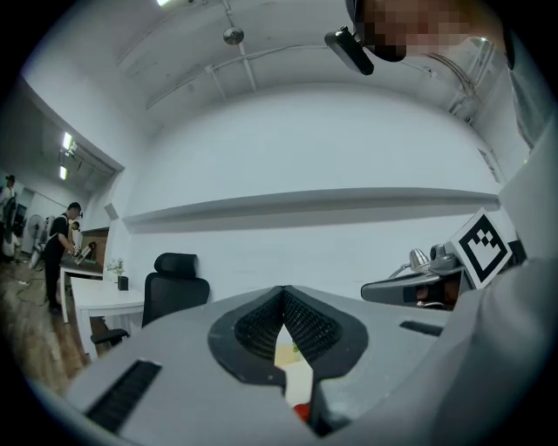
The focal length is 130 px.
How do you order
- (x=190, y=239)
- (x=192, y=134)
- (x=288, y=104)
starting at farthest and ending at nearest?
(x=192, y=134) → (x=288, y=104) → (x=190, y=239)

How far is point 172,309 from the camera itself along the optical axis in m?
0.61

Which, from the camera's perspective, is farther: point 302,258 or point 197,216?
point 197,216

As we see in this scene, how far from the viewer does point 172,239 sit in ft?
3.10

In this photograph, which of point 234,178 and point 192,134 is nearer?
point 234,178

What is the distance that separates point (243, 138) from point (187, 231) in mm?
866

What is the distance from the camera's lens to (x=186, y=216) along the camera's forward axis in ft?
3.21

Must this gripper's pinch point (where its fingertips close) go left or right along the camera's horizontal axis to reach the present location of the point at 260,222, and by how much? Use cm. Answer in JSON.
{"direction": "left", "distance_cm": 13.7}

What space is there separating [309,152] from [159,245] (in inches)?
57.29

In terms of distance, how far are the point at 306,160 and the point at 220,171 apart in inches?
23.30

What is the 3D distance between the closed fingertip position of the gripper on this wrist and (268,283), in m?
0.70

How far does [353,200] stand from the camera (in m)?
0.79

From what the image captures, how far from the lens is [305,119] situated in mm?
901

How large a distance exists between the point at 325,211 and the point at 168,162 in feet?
5.10

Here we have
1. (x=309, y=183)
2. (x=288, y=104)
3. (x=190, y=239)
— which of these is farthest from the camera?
(x=288, y=104)

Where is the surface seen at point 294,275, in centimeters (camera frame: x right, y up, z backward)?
(8.2, -30.8, -72.1)

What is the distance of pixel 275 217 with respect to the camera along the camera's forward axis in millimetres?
851

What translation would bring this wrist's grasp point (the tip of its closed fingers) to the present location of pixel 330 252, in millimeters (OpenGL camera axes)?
(283, -122, -620)

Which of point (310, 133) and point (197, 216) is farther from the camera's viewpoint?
point (197, 216)

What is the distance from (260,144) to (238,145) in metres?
0.18

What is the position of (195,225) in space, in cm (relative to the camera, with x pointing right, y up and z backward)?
(-66.5, -2.4, -94.0)

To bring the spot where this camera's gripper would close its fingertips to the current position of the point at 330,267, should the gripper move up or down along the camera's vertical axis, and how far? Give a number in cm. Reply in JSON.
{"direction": "down", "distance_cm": 20.8}

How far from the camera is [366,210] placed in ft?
2.51

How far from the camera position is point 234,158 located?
86.6cm

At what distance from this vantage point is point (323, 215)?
0.80m

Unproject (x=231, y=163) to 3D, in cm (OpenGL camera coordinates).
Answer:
(-34.2, 41.6, -85.5)

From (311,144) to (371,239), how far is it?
28.80 inches
